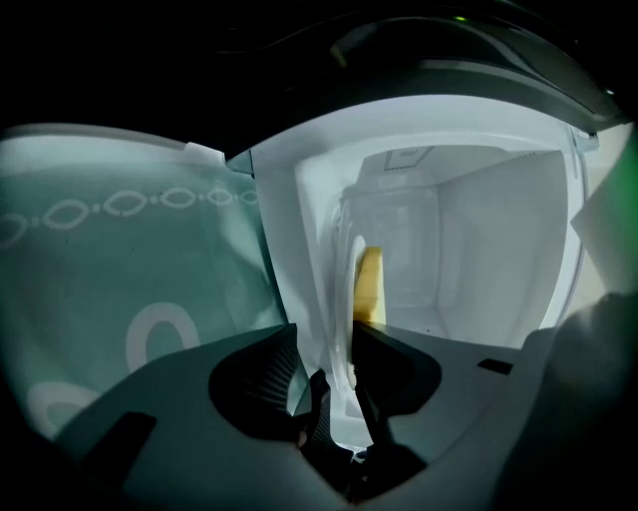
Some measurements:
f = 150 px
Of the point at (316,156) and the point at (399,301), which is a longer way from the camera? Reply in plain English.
the point at (399,301)
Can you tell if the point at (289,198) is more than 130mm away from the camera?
No.
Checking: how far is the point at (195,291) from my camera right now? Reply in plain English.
Roughly 63mm.
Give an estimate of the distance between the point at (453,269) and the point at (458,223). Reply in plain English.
Straight line: 84mm.
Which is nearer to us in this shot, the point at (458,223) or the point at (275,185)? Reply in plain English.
The point at (275,185) sits closer.
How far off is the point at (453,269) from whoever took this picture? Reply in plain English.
About 215mm.
